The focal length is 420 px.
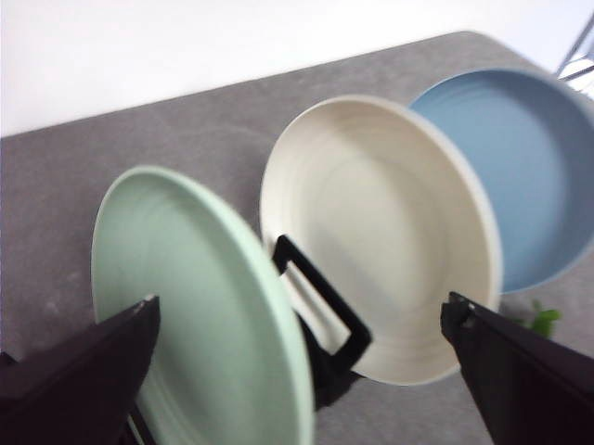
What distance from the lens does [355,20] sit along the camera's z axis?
672 mm

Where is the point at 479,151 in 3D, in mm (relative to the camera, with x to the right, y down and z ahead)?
(165, -68, 398)

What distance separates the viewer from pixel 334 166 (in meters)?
0.326

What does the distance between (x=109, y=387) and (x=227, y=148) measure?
1.485ft

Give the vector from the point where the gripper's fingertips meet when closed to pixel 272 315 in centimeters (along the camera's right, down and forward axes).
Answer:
(-1.2, 1.0, 3.5)

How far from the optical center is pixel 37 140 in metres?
0.480

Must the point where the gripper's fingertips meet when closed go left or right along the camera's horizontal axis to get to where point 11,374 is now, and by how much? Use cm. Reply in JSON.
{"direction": "left", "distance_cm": 5.9}

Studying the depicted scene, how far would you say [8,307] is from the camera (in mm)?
349

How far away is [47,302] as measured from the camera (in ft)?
1.171

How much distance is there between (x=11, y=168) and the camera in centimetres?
44.6

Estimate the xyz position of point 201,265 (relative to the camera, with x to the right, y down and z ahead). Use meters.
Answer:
(-0.050, 0.021, 0.207)

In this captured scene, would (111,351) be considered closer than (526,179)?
Yes

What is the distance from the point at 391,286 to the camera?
1.008 feet

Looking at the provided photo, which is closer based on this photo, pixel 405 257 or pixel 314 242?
pixel 405 257

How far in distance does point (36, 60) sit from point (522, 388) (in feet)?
1.685

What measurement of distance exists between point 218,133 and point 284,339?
431 mm

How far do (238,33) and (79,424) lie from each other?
0.564m

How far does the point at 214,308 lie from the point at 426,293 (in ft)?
0.471

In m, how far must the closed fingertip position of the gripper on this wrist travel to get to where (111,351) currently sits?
0.055

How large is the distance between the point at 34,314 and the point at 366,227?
11.01 inches

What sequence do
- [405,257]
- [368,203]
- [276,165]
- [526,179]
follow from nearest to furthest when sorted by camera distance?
[405,257], [368,203], [276,165], [526,179]

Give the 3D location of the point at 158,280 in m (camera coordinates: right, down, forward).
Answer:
(-0.083, 0.033, 0.240)

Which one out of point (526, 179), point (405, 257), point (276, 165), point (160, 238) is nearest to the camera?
point (160, 238)

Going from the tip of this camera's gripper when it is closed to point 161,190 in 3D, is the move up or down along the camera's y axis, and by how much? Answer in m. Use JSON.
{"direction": "up", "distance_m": 0.044}

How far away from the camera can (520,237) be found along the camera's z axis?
1.240 ft

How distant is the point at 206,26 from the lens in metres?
0.532

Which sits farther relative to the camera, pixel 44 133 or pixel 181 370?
pixel 44 133
